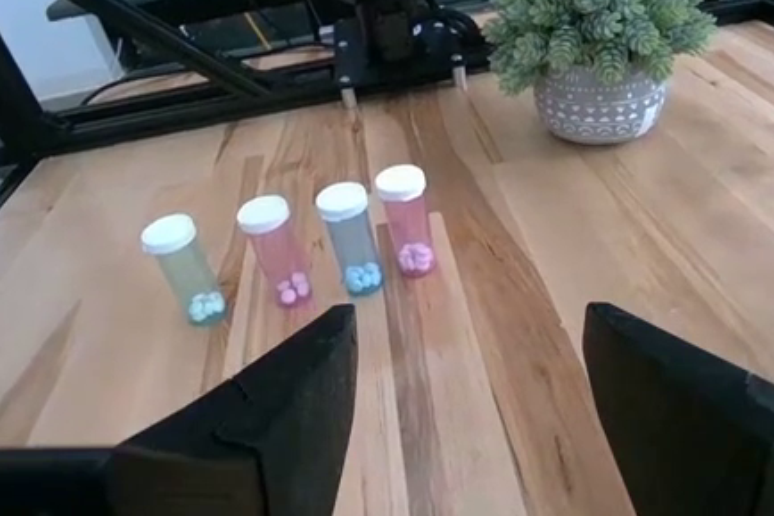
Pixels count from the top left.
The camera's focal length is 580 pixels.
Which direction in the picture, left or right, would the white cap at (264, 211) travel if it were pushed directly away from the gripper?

Left.

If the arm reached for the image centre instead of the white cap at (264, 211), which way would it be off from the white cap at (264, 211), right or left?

Right.

